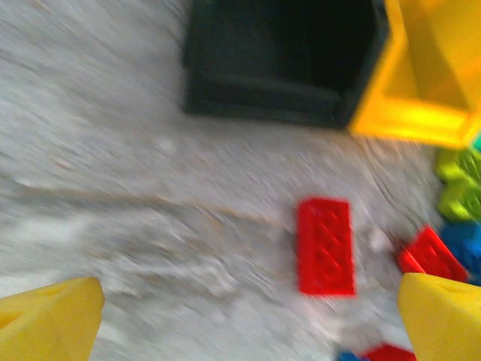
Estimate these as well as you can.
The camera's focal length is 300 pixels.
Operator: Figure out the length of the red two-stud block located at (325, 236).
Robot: 6.3 centimeters
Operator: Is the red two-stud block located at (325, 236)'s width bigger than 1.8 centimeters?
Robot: Yep
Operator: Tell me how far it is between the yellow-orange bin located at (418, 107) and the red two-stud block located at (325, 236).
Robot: 12.1 centimeters
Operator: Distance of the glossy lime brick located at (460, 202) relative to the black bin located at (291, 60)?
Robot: 18.3 centimeters
